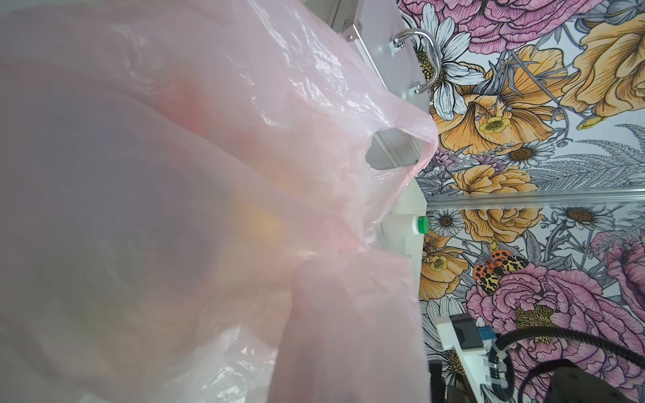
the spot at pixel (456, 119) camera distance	650 mm.
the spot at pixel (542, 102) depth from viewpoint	549 mm.
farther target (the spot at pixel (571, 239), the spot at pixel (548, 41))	The spot at pixel (571, 239).
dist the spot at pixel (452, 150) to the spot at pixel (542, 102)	234 mm.
